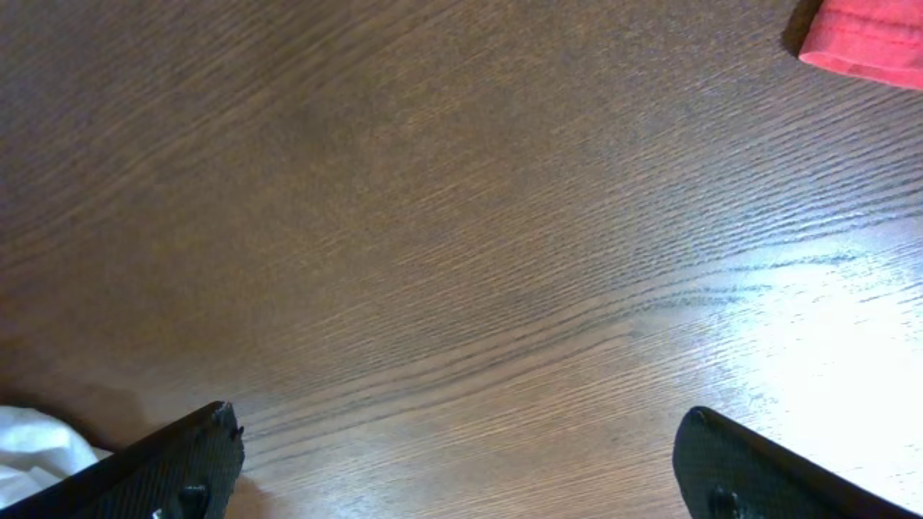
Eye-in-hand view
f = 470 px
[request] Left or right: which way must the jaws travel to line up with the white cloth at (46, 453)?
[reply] left
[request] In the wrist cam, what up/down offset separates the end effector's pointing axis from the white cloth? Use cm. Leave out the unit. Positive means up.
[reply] -17.6
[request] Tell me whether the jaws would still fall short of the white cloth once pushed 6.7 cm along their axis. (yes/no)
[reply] yes
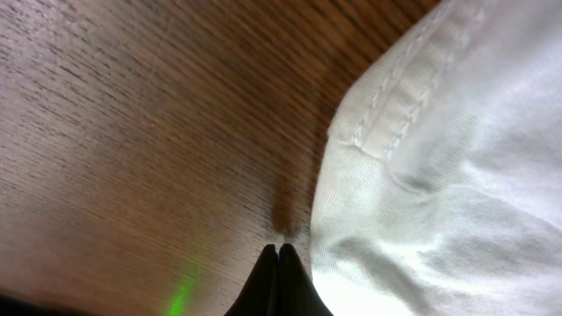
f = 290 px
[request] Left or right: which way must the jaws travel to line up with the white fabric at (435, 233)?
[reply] right
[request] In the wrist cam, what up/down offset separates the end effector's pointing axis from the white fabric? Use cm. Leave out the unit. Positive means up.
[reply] 1.5
